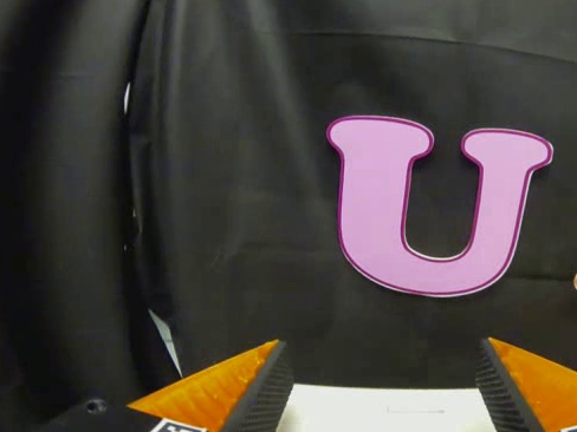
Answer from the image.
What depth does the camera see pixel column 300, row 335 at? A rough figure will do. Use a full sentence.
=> From the viewpoint of this photo, pixel column 300, row 335 is 54 centimetres away.
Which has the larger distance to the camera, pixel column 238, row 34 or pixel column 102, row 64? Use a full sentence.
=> Seen from the camera, of pixel column 238, row 34 and pixel column 102, row 64 the further one is pixel column 238, row 34.
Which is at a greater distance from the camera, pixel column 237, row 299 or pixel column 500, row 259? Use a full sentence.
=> Of the pair pixel column 237, row 299 and pixel column 500, row 259, the one farther out is pixel column 237, row 299.
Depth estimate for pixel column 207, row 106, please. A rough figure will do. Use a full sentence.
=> In this image, the depth of pixel column 207, row 106 is roughly 47 centimetres.
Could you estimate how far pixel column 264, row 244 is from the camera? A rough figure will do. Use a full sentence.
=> Pixel column 264, row 244 has a depth from the camera of 51 centimetres.
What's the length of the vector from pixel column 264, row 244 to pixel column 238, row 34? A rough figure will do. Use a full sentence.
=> Measured point to point, pixel column 264, row 244 and pixel column 238, row 34 are 33 centimetres apart.
